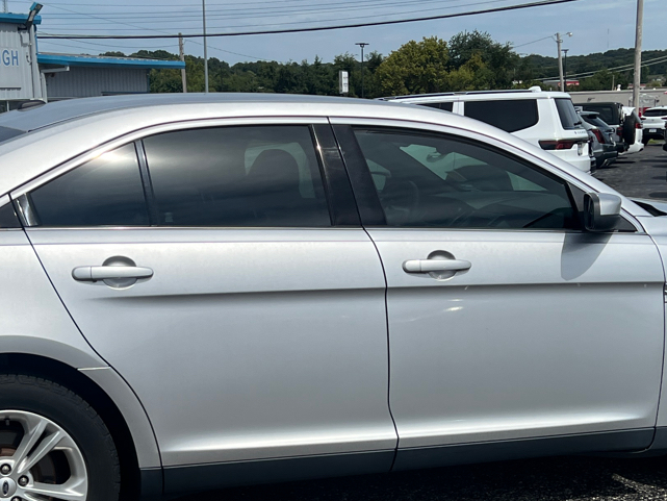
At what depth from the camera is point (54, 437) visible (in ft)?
12.5

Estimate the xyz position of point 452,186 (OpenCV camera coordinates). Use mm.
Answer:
(434, -230, 4477)

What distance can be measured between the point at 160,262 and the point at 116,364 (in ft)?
1.17

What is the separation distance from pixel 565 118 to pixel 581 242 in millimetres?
15431

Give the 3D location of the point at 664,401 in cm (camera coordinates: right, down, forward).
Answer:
(127, 58, 467)

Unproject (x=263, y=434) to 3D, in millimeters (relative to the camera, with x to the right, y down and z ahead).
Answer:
(-238, 629, 4076)

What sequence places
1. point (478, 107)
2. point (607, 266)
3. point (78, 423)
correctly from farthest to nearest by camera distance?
point (478, 107), point (607, 266), point (78, 423)

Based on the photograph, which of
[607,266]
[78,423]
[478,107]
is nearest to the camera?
[78,423]

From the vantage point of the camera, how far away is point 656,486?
500cm

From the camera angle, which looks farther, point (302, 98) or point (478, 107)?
point (478, 107)

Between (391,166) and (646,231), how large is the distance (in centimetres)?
108

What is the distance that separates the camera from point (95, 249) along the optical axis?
3.87 metres

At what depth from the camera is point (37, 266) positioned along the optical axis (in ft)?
12.5

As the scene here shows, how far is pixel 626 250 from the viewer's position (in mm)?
4638

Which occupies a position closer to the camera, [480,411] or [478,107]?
[480,411]

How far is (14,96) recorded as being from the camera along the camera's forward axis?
3879 centimetres

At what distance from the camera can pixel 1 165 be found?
3960 millimetres

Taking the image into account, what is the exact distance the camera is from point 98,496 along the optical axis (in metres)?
3.87

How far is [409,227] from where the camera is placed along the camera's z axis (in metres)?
4.34

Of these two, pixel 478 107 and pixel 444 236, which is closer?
pixel 444 236

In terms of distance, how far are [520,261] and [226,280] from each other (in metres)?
1.13

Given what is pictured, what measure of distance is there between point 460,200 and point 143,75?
5714cm

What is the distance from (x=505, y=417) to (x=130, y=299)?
57.7 inches
